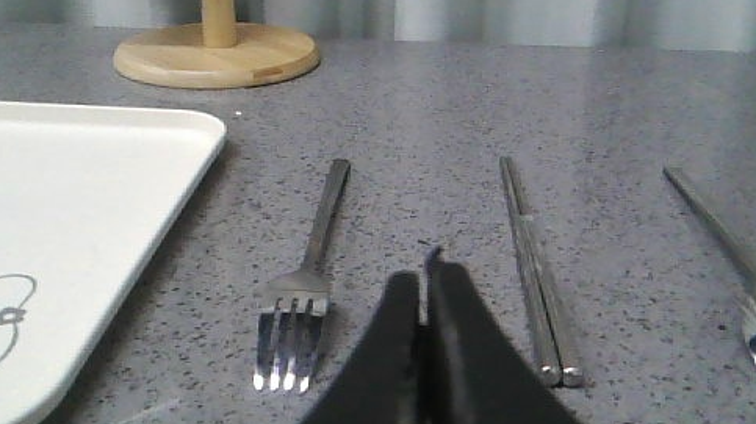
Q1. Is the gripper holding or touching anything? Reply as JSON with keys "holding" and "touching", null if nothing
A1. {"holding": null, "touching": null}

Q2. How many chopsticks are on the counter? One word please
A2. Two

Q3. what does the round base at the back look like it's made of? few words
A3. Light-coloured wood

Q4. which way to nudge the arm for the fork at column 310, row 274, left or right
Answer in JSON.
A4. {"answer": "left"}

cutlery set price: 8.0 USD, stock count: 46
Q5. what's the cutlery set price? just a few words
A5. 8.0 USD

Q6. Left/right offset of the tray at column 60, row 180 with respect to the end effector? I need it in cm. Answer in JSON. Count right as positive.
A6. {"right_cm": -18.1}

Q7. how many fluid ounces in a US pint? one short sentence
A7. A US pint is 16 US fluid ounces.

